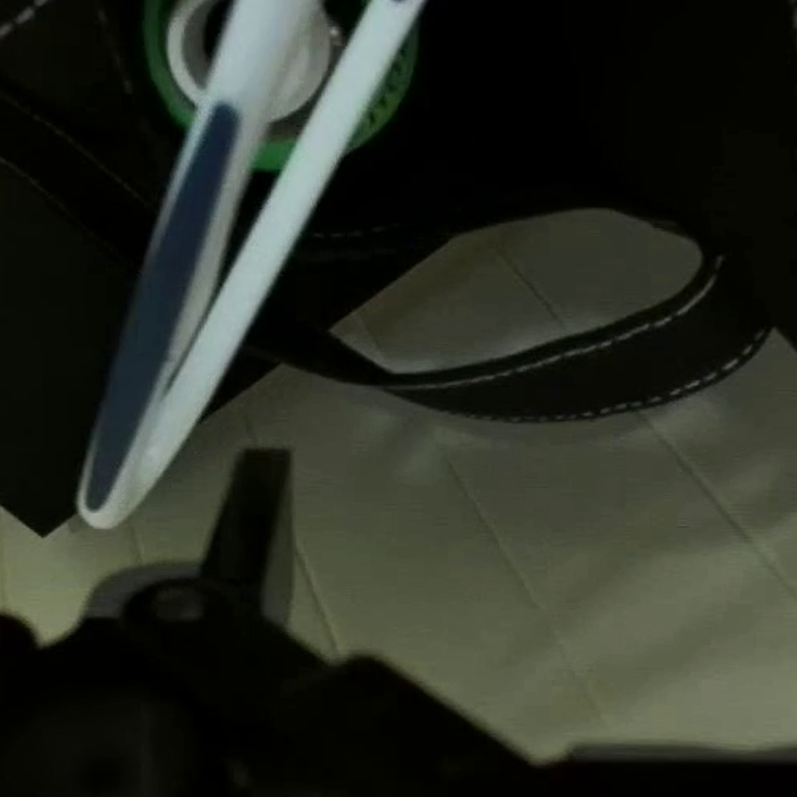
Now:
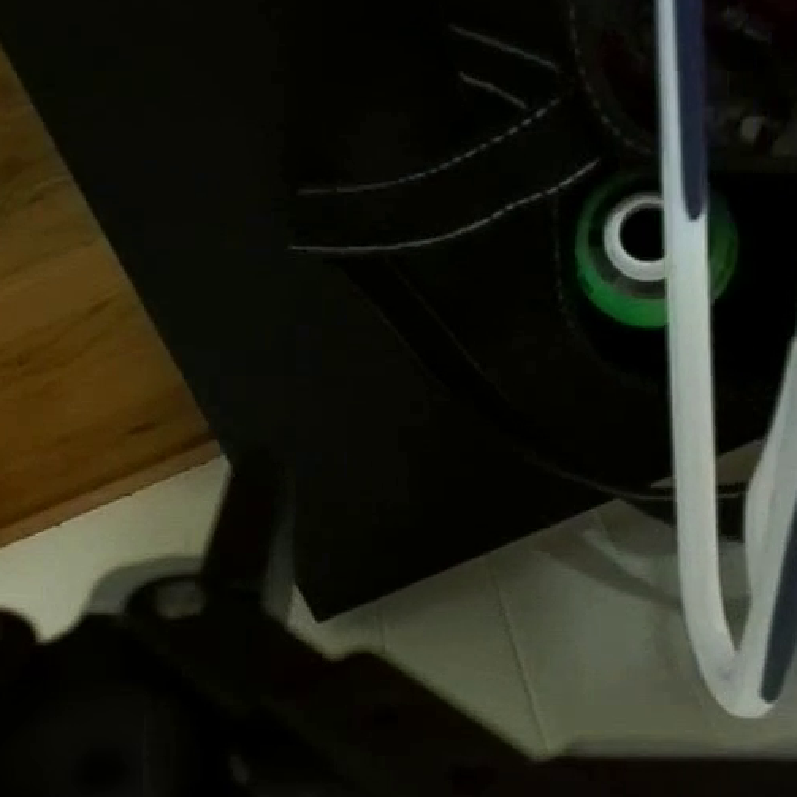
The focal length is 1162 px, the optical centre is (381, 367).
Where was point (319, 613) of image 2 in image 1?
[39, 532]
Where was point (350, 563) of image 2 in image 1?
[59, 461]
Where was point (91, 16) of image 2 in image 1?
out of view
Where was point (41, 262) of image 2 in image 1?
out of view
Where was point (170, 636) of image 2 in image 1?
on the gripper
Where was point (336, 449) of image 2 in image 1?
out of view
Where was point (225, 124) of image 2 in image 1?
out of view
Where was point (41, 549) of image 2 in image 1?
out of view
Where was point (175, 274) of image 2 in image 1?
out of view
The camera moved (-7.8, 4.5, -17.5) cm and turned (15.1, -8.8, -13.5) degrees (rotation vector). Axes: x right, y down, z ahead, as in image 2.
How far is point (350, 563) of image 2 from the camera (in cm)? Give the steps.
Same point in image 1: (59, 461)
Lens distortion: small
With the camera's turn undone = (59, 461) rotated by (-15.1, 8.8, 13.5) degrees = (184, 712)
Parallax in x = 184 - 350 = -166 px
Pixels from centre = 184 - 381 = -197 px
Depth = (focal length × move right - pixels from centre × move ahead) / parallax = (1162 × (-7.8) - (-197) × (-17.5)) / (-166) = (-9063.6 - 3447.5) / (-166) = -12511.1 / (-166) = 75.4 cm
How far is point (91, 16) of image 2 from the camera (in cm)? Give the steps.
Same point in image 1: out of view, so can't triangulate
Depth by eye ≈ 62.5 cm
